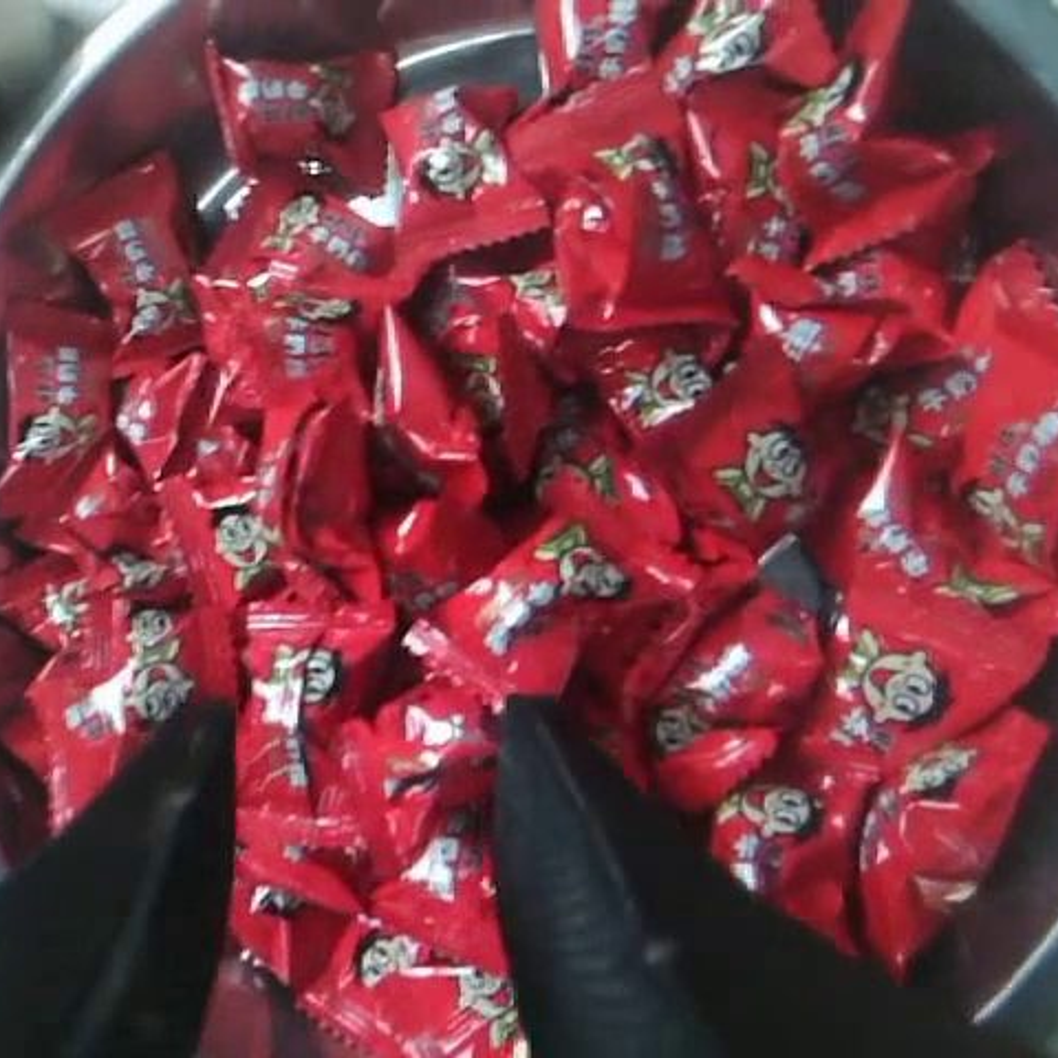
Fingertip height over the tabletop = 8.4 cm
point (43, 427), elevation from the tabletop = 1.8 cm
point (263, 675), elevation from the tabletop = 2.2 cm
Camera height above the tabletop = 19.4 cm
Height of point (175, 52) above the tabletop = 2.0 cm
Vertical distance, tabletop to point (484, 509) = 1.7 cm
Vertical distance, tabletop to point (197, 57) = 1.6 cm
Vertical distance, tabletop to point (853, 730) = 0.0 cm
